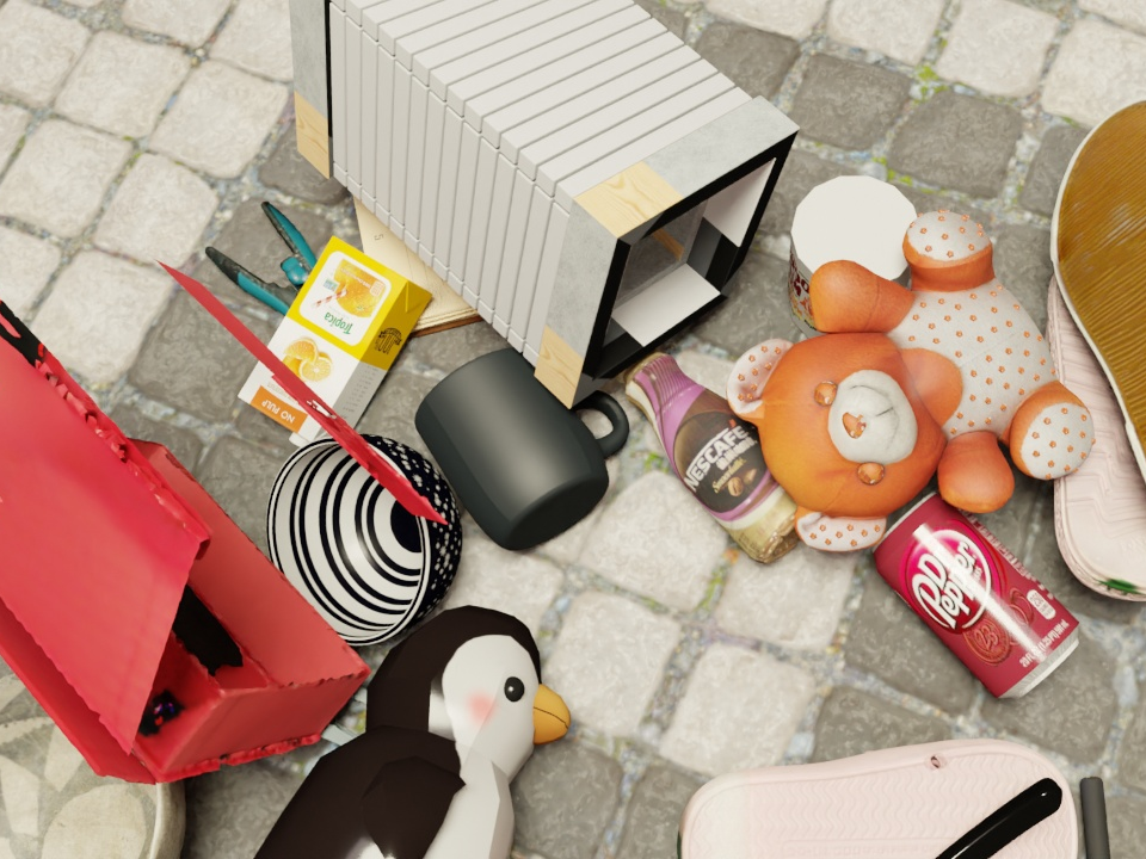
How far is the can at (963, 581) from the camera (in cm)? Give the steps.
Edges: (896, 513), (1050, 675)
Real size ≈ 12.8 cm
Size in pixels = √((1050 - 896)² + (675 - 513)²) = 224 px
Focal length ≈ 1100 px
Depth = focal length · real size / size in pixels = 1100 · 12.8 / 224 = 62.9 cm
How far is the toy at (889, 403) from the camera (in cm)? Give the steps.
Edges: (765, 461), (1033, 322)
Real size ≈ 16.5 cm
Size in pixels = √((1033 - 765)² + (461 - 322)²) = 302 px
Depth = focal length · real size / size in pixels = 1100 · 16.5 / 302 = 60.1 cm
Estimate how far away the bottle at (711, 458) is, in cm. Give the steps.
Edges: (636, 364), (796, 543)
Real size ≈ 14.6 cm
Size in pixels = √((796 - 636)² + (543 - 364)²) = 240 px
Depth = focal length · real size / size in pixels = 1100 · 14.6 / 240 = 66.9 cm
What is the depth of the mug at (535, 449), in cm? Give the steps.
Edges: (474, 359), (582, 519)
Real size ≈ 11.7 cm
Size in pixels = √((582 - 474)² + (519 - 359)²) = 193 px
Depth = focal length · real size / size in pixels = 1100 · 11.7 / 193 = 66.7 cm
